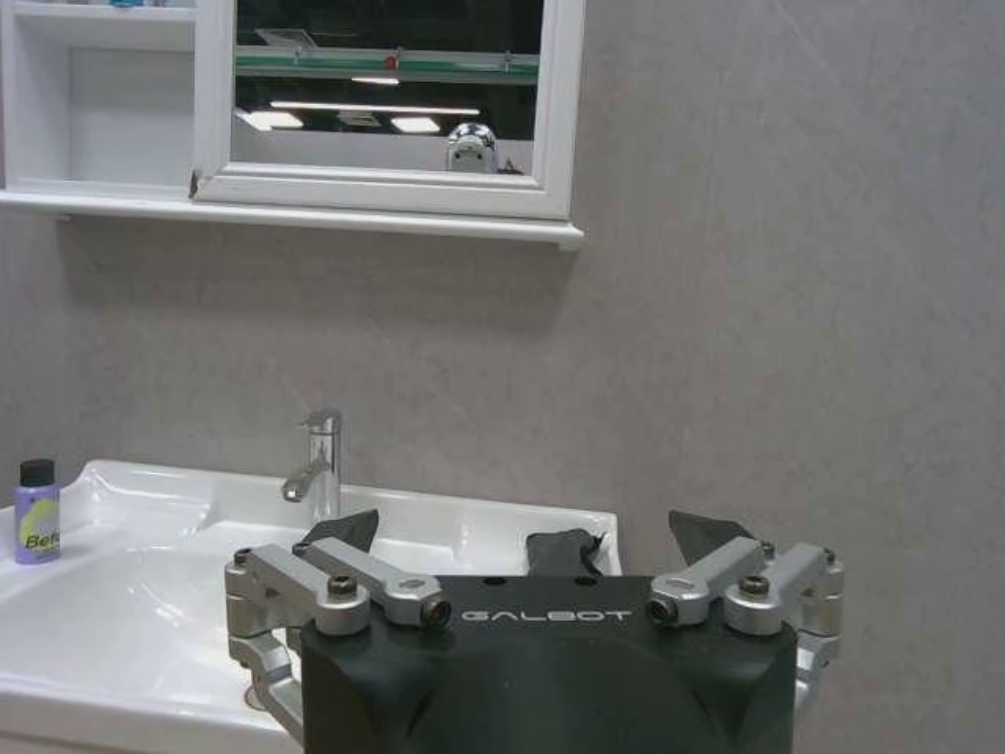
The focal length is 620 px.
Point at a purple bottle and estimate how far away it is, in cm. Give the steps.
Position in the image: (36, 511)
Edges: (34, 459), (37, 563)
Apparent size = √((37 − 34)² + (563 − 459)²) = 104 px
Actual size ≈ 12.4 cm
Distance = focal length × actual size / apparent size = 620 × 12.4 / 104 = 73.9 cm
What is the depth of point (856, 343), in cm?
80.3
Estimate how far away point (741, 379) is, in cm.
83.0
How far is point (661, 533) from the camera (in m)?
0.870
